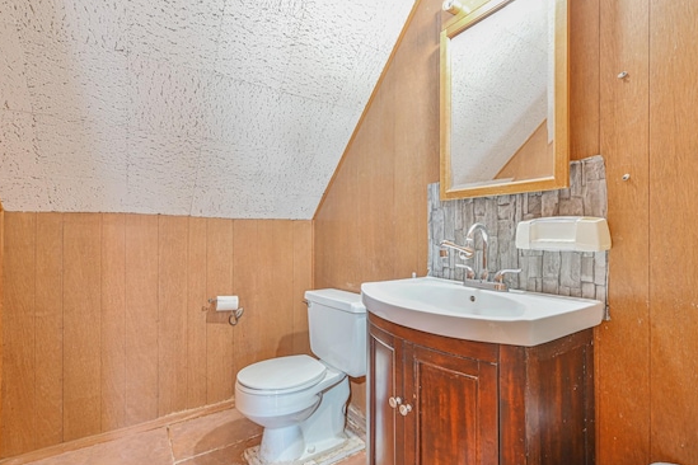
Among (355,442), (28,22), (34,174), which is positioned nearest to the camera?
(28,22)

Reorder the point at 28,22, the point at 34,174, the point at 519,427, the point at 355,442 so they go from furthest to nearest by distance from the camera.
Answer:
the point at 355,442 > the point at 34,174 > the point at 28,22 > the point at 519,427

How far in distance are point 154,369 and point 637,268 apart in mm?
2162

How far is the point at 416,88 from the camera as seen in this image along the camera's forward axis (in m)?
1.63

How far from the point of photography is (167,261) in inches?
76.0

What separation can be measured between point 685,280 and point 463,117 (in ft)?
2.80

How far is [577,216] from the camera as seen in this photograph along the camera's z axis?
106 cm

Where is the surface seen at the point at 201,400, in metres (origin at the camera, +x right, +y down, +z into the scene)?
(-0.88, 1.00, 2.04)

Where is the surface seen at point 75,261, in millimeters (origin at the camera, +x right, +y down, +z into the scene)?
(-1383, 145, 1695)

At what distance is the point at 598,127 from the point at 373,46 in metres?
1.04

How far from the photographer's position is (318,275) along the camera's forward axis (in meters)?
2.38

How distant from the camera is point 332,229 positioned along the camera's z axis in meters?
2.22

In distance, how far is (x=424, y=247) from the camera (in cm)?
159

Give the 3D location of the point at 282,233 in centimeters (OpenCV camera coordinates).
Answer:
(-44, 1, 231)

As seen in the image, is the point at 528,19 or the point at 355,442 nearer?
the point at 528,19

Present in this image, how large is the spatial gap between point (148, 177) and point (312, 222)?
106 cm

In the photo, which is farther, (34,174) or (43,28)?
(34,174)

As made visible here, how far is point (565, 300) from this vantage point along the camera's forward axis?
3.40 feet

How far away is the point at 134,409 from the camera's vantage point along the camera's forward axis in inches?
72.4

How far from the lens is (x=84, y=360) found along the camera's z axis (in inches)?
67.6

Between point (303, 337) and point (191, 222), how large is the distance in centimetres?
104

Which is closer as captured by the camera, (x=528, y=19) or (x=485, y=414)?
(x=485, y=414)

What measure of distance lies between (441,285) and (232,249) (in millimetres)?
1331
